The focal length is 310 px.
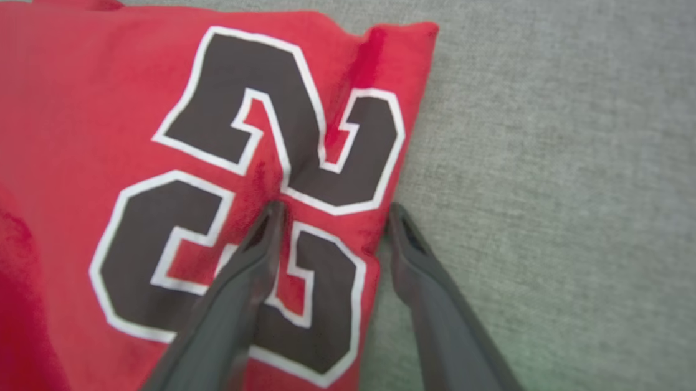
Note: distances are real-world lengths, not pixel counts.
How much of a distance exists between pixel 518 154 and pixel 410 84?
1.58 inches

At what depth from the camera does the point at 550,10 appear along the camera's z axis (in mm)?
108

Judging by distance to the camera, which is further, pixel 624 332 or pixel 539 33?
pixel 539 33

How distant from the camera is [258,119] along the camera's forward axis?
92mm

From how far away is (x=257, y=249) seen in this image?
79 millimetres

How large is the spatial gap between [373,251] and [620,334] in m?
0.069

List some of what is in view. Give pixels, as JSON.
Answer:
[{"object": "garment", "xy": [64, 160]}]

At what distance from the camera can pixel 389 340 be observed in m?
0.089

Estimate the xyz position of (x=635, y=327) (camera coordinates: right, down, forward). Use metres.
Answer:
(0.076, 0.035, 0.079)

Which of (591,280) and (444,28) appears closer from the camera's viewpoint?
(591,280)

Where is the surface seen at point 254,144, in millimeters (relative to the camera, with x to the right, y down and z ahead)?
(-28, -16, 91)

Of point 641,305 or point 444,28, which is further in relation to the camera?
point 444,28

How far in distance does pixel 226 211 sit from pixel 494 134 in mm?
86

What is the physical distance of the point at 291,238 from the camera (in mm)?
93

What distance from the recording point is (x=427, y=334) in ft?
0.228

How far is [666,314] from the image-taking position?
3.10 inches

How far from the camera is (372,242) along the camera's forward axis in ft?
0.303

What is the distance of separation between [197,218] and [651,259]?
5.01 inches
